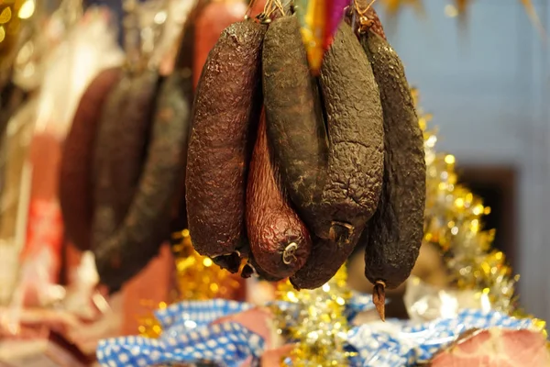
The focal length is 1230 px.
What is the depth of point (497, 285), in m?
1.397
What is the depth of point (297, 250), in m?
0.986
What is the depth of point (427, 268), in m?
1.441
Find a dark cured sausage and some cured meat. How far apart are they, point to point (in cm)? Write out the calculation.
Dark cured sausage: at (400, 178), depth ≈ 101.5 cm
Cured meat: at (224, 143), depth ≈ 101.4 cm
Difference across the image ≈ 14.8 cm
Depth difference = 101.5 - 101.4 = 0.1 cm
Straight-line distance = √(difference across the image² + depth difference²) = √(14.8² + 0.1²) = 14.8 cm
